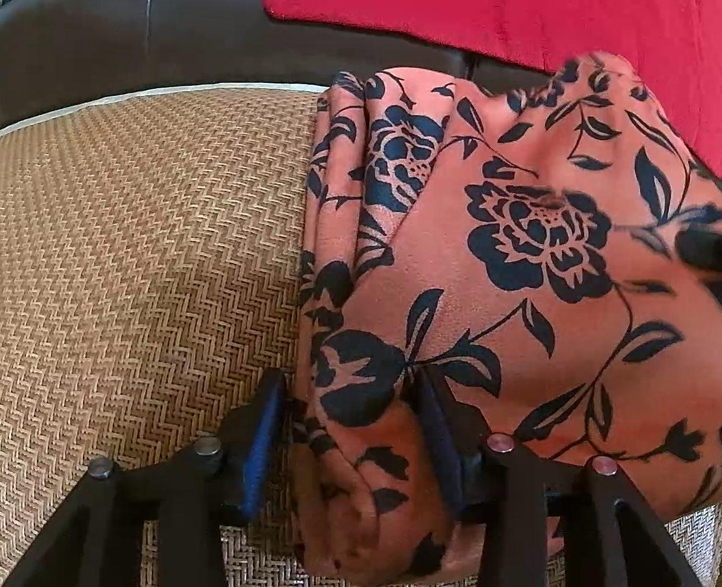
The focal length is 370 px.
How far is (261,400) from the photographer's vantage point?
97 mm

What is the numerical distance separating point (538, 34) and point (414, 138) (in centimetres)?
32.1

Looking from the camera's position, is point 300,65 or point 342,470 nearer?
point 342,470

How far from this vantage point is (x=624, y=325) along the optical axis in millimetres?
104

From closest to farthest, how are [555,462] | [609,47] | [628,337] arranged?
[555,462] → [628,337] → [609,47]

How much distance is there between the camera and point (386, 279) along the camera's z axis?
0.12m

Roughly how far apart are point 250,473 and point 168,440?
78mm

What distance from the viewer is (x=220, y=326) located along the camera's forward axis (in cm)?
15.5

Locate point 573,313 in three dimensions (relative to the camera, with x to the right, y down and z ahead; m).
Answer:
(0.076, 0.007, 0.115)

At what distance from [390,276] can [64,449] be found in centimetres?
15.9

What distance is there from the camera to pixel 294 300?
16.8cm

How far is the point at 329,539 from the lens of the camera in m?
0.09

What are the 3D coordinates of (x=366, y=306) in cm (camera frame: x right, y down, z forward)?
(0.2, 0.4, 11.7)

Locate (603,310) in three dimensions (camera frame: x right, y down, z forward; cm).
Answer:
(8.7, 0.7, 11.0)

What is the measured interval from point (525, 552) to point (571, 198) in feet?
0.45

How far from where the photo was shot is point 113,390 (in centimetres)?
13.0

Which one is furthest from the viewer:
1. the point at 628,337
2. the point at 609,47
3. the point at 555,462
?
the point at 609,47

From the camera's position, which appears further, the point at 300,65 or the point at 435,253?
the point at 300,65

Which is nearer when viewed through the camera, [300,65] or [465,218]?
[465,218]

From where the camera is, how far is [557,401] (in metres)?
0.11

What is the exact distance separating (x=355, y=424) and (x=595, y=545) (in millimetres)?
71

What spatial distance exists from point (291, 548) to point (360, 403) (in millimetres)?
69

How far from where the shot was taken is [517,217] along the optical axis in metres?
0.14
